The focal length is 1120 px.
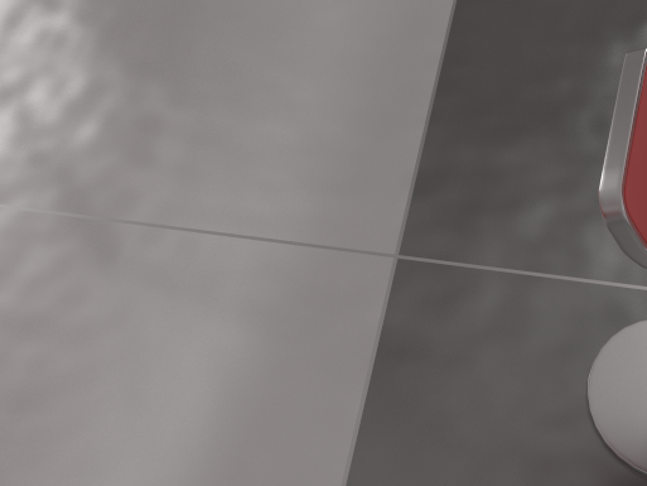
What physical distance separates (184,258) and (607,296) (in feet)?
3.37

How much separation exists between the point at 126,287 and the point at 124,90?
0.67 m

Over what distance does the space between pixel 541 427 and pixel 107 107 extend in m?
1.49

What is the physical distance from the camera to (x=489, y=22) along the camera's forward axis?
322cm

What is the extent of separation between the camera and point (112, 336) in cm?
267

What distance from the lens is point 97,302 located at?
8.95 ft

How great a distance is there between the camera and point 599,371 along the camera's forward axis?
2.48 meters

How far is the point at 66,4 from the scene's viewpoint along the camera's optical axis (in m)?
3.40

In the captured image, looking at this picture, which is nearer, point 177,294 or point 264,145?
point 177,294

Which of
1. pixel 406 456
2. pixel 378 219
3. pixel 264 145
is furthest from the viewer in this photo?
pixel 264 145

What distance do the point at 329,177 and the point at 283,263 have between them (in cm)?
29

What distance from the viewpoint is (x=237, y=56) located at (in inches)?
126

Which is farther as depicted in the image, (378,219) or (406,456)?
(378,219)

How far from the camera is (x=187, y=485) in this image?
7.95 ft

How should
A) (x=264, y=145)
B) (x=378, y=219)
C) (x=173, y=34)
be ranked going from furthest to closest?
(x=173, y=34) → (x=264, y=145) → (x=378, y=219)

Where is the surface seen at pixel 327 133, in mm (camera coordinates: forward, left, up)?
(3004, -10, 294)

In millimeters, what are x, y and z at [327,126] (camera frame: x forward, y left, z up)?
(3017, -10, 313)

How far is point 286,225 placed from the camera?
2.82m

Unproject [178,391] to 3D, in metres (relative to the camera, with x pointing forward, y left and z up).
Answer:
(2.56, 0.32, -0.33)

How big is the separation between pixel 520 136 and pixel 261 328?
870 mm

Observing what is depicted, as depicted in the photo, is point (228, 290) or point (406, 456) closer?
point (406, 456)

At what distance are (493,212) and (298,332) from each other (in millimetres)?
584

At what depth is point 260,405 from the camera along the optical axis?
2.52 metres
